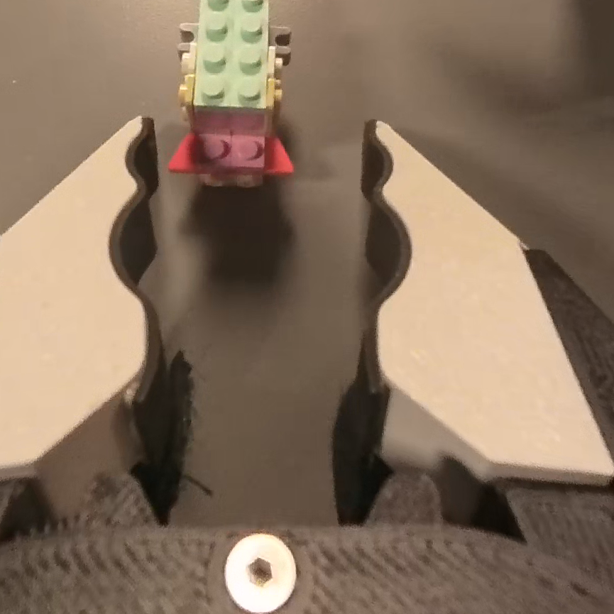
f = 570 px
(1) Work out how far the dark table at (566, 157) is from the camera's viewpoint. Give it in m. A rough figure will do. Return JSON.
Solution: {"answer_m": 0.16}
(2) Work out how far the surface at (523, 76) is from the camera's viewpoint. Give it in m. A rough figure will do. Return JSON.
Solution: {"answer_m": 0.16}
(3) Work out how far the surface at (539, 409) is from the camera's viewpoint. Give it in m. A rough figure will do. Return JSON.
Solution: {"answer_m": 0.07}
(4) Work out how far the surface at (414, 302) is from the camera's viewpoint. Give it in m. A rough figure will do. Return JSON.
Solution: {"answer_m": 0.09}
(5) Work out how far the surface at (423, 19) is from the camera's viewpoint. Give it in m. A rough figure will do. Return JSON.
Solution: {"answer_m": 0.16}
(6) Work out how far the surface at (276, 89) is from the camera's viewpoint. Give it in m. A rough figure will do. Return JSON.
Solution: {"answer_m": 0.12}
